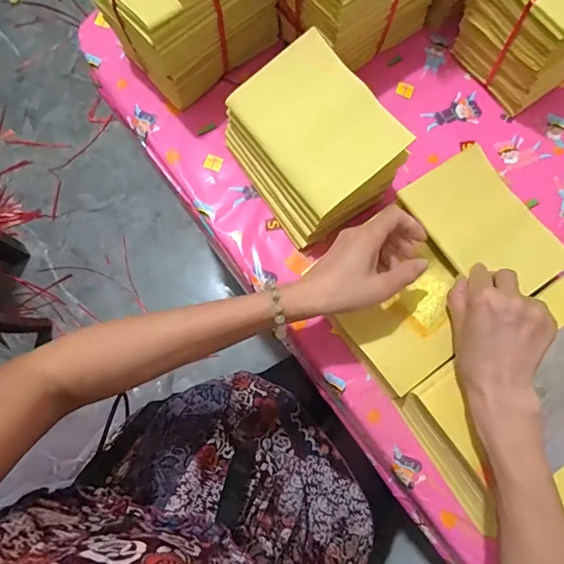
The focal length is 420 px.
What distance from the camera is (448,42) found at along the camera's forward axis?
0.552m

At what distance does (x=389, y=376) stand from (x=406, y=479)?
0.112 meters

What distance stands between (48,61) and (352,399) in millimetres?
1497

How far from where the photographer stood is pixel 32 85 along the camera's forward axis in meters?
1.364

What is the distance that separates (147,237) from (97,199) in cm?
20.5

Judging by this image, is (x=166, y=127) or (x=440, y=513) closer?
(x=440, y=513)

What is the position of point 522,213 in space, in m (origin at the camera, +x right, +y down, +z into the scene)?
(0.252, -0.072, 0.435)

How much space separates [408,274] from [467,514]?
25.0 centimetres

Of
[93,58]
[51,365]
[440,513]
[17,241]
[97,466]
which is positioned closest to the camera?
[51,365]

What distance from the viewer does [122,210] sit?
50.91 inches

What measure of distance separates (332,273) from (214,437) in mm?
302

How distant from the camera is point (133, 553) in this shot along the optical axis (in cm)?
25.1

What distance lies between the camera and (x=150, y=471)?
0.461 metres

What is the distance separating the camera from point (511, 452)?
1.045 ft

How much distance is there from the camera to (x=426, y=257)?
43.8 centimetres

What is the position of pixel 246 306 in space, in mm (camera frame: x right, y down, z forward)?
(-29, 20, 349)

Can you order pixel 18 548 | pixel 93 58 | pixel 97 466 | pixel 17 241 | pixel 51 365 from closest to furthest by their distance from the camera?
pixel 18 548 → pixel 51 365 → pixel 97 466 → pixel 93 58 → pixel 17 241

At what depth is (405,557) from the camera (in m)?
0.921

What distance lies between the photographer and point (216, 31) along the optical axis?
1.486ft

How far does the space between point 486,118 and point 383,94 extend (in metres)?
0.133

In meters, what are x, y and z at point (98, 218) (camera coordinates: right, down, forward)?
(-0.556, -0.192, 1.273)

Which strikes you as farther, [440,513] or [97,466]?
[97,466]

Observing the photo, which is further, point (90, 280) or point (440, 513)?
point (90, 280)
